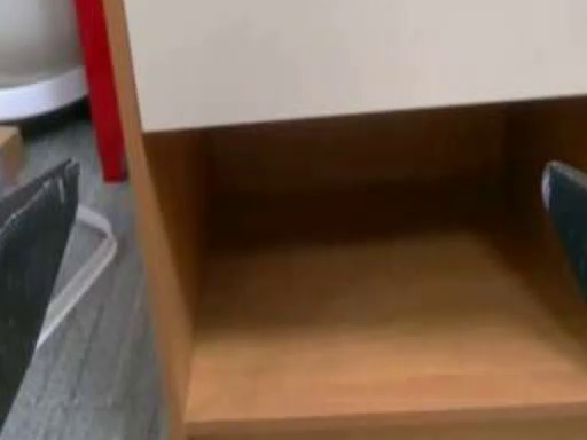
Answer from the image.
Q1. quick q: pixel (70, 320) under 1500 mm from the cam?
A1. yes

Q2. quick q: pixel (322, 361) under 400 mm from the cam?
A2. no

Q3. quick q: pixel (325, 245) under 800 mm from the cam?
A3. yes

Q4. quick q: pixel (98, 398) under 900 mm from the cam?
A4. yes

